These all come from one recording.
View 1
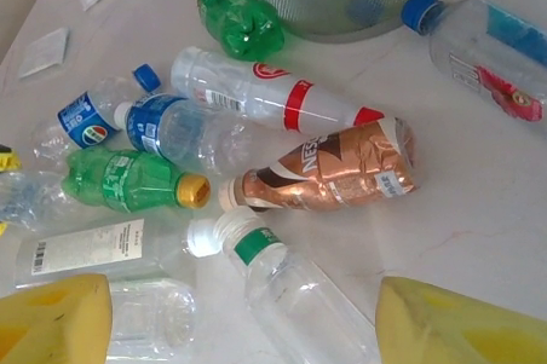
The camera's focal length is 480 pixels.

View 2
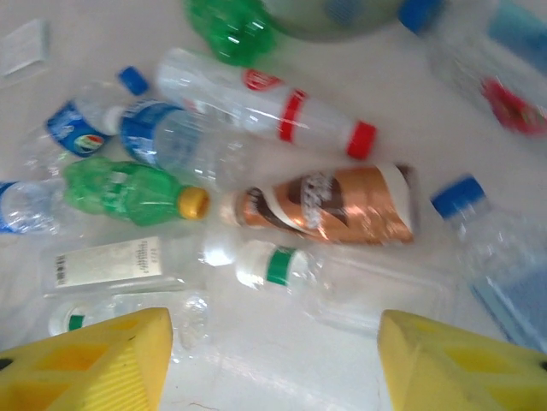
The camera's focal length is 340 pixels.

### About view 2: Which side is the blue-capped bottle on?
left

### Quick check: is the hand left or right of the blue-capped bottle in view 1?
left

